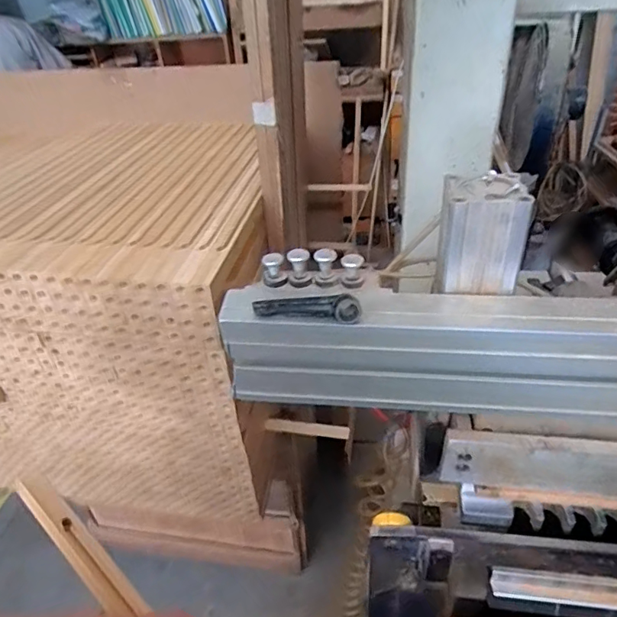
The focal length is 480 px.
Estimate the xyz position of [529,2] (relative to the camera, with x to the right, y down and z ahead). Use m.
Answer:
(0.311, -0.430, 0.676)

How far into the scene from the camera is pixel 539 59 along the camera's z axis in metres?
1.86

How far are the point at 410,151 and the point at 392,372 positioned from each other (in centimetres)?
41.9

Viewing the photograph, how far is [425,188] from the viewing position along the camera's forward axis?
0.75 m

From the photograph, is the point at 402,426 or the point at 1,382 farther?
the point at 402,426

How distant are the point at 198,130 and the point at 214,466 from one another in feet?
2.58

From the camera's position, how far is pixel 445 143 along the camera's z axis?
0.70 metres

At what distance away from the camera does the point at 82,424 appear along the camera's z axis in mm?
821

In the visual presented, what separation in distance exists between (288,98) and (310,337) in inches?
20.27

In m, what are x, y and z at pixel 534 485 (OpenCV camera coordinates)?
(0.234, 0.183, 0.498)

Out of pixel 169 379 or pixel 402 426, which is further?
pixel 402 426

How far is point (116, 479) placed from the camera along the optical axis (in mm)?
926

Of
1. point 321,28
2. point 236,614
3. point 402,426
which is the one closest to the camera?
point 402,426

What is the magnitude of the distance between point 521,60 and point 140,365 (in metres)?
2.28

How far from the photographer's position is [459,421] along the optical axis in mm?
529

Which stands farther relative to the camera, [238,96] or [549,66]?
[549,66]

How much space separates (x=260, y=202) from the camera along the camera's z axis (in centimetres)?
75.1

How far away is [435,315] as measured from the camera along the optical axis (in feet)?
1.34

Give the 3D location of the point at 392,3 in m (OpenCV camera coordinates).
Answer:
(0.416, -1.519, 2.394)

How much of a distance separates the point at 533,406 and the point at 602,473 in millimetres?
119

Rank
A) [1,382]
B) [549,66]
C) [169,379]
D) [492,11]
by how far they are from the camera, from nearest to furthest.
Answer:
1. [492,11]
2. [169,379]
3. [1,382]
4. [549,66]

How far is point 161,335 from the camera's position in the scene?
62.9 centimetres

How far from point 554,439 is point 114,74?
131.6 cm
